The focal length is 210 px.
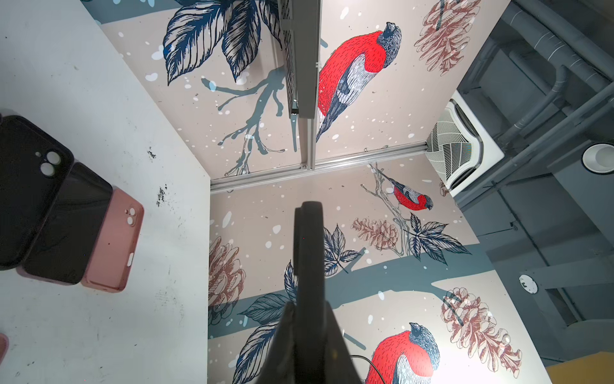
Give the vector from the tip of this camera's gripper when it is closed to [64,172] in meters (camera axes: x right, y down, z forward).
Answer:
(-0.320, -0.069, 0.193)

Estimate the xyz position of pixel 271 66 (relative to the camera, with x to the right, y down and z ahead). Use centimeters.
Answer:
(-9.1, -29.6, 56.5)

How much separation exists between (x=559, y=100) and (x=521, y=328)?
174.0 cm

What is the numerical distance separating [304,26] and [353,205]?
0.63 m

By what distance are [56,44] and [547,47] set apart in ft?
7.74

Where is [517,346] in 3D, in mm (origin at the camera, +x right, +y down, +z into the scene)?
(619, 434, 629)

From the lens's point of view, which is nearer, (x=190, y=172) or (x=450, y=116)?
(x=190, y=172)

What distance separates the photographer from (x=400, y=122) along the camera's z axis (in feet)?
2.77

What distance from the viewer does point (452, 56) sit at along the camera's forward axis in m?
0.65

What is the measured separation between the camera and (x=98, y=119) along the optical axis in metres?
0.36

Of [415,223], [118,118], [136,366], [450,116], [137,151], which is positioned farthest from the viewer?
[450,116]

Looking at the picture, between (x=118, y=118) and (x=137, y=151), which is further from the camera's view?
(x=137, y=151)

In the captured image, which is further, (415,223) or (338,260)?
(415,223)

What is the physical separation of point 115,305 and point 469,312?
89.1 centimetres

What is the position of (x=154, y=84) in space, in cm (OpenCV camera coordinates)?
(-37.1, -23.7, 53.1)

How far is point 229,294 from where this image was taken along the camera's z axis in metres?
0.73

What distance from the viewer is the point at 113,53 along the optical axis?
0.43 metres

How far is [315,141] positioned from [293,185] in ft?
0.71

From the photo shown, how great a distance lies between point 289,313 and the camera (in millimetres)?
83

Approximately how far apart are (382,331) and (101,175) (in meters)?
0.78

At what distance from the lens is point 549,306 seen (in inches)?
69.26

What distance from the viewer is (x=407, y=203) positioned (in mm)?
848

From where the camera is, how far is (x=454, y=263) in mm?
733

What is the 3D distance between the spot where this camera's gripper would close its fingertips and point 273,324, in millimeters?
693

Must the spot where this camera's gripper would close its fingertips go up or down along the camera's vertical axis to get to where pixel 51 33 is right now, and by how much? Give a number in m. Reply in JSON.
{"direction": "up", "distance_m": 0.257}

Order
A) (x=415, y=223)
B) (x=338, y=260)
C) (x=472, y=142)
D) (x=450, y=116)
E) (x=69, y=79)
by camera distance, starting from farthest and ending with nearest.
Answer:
(x=450, y=116), (x=472, y=142), (x=415, y=223), (x=338, y=260), (x=69, y=79)

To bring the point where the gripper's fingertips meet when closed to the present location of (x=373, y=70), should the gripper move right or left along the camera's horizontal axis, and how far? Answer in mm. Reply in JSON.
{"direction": "right", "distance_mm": 200}
